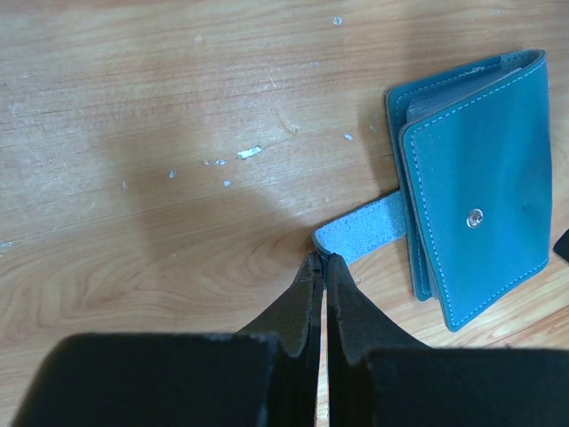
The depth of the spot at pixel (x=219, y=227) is 14.1 centimeters.
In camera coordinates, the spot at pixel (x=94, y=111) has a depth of 11.7 centimeters.
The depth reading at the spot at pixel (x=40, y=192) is 11.9 centimeters.
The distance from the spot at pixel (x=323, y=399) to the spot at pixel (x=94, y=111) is 10.0 centimeters.
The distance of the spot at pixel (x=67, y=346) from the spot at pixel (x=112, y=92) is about 9.9 centimeters.
